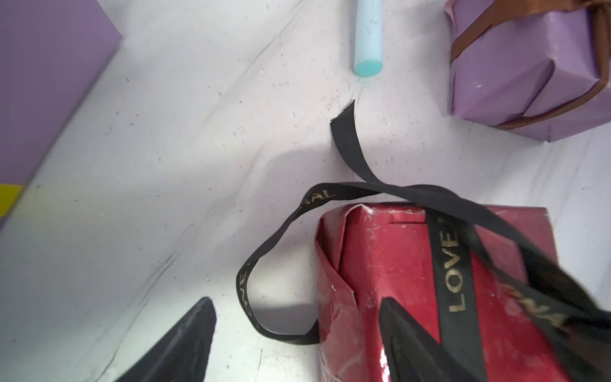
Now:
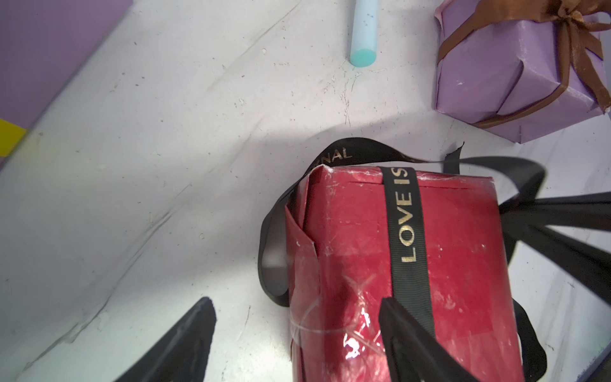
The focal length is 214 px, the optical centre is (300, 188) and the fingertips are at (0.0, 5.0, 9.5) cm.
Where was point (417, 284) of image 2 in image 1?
[468, 336]
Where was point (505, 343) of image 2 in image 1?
out of view
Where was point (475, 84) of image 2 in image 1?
[497, 86]
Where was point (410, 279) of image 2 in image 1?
[459, 331]
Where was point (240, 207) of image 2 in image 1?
[245, 243]
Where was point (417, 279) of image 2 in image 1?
[467, 330]
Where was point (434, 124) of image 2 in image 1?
[451, 130]
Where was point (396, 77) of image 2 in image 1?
[405, 83]
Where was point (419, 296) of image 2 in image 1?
[470, 350]
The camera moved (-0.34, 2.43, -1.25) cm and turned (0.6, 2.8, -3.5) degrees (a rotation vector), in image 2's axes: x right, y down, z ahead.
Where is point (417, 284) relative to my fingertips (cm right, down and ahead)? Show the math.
Same point in image 1: (468, 336)
Lens distortion: small
With the camera's turn undone = (468, 336) rotated by (-0.6, -2.8, 3.5) degrees = (444, 343)
Disparity in y = 343 − 284 = 59 px
Pixels from centre = 343 − 188 = 155 px
Depth = (focal length × move down − pixels from centre × move ahead) ÷ disparity = (214 × 2.43 − 155 × (-1.25)) ÷ 59 = (520.02 − (-193.75)) ÷ 59 = 713.77 ÷ 59 = 12.1 cm
Right of the camera ≈ 6.6 cm
Down from the camera ≈ 5.1 cm
From the fingertips = (right, down, depth) − fingertips = (6.6, 5.1, 12.1) − (0.0, 5.0, 9.5) = (6.6, 0.1, 2.6) cm
Between the fingers? no
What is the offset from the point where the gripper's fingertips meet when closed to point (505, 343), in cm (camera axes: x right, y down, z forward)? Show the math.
Same point in image 1: out of view, so can't triangulate
Depth ≈ 13.0 cm
Right of the camera ≈ 12.5 cm
Down from the camera ≈ 8.9 cm
From the fingertips = (right, down, depth) − fingertips = (12.5, 8.9, 13.0) − (0.0, 5.0, 9.5) = (12.5, 3.9, 3.5) cm
Between the fingers? no
